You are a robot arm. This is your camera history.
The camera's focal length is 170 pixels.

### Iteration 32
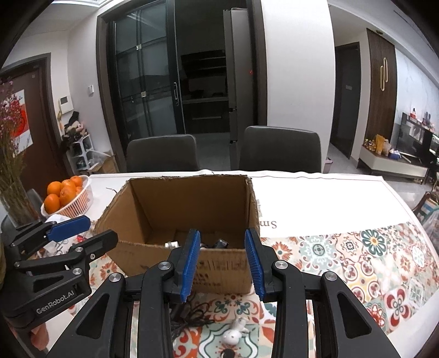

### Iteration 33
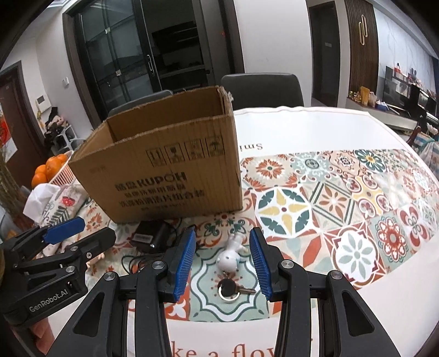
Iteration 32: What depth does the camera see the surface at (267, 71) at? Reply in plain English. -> Close to 1.004 m.
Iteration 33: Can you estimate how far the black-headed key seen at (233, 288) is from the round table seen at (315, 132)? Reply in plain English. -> 0.425 m
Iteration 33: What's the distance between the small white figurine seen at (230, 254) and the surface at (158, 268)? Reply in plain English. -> Looks like 0.120 m.
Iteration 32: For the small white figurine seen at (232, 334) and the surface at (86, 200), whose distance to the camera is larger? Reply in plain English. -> The surface at (86, 200) is further away.
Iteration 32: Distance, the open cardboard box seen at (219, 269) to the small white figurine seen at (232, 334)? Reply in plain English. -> Straight line: 0.112 m.
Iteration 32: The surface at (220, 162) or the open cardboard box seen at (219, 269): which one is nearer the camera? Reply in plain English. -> The open cardboard box seen at (219, 269) is closest.
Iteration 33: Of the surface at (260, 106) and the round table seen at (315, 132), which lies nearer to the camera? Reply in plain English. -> The round table seen at (315, 132) is closest.
